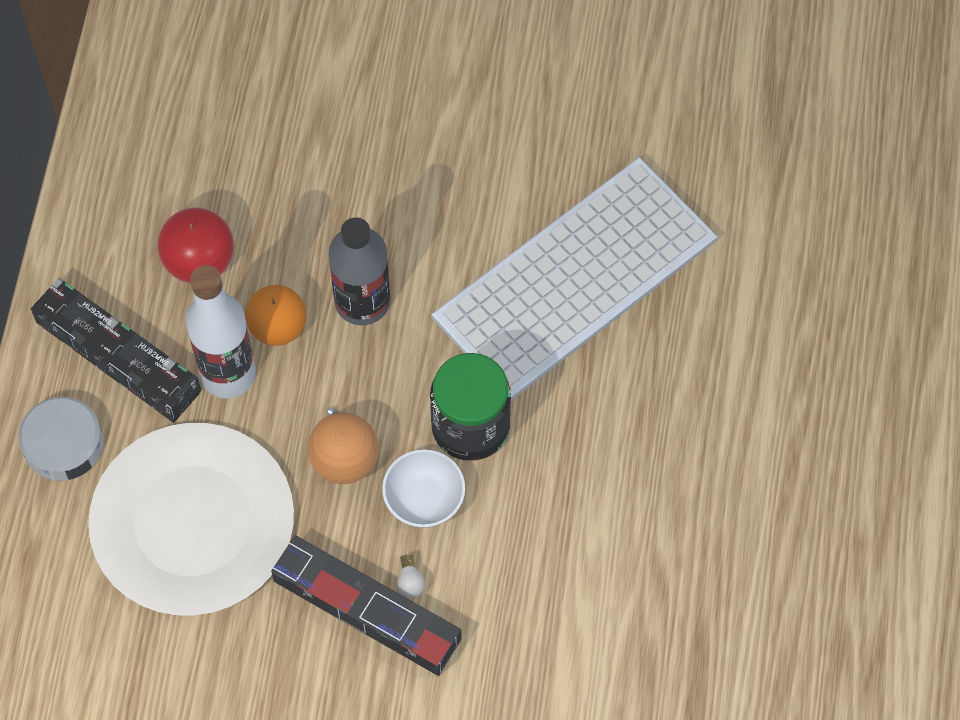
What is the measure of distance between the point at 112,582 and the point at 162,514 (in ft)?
0.299

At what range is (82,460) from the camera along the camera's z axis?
247.7 cm

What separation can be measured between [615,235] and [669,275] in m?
0.074

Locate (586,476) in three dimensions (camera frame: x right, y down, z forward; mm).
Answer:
(112, 123, 2506)

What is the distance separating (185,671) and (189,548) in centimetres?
13.1

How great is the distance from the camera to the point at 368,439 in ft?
8.054

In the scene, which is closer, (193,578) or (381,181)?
(193,578)

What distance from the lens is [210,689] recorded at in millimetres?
2411

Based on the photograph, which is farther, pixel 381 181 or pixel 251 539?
pixel 381 181

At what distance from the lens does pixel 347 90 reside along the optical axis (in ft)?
8.843

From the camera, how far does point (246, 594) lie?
2.437m

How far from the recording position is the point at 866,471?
2.509m

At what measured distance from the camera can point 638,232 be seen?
2.607 m

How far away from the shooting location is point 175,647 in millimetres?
2429

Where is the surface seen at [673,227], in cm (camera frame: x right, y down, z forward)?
(21.2, -14.5, 260.6)

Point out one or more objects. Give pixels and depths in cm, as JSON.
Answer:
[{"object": "can", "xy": [61, 438], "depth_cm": 248.4}, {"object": "box", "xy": [116, 350], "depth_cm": 252.1}]

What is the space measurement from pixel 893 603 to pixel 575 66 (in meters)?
0.715
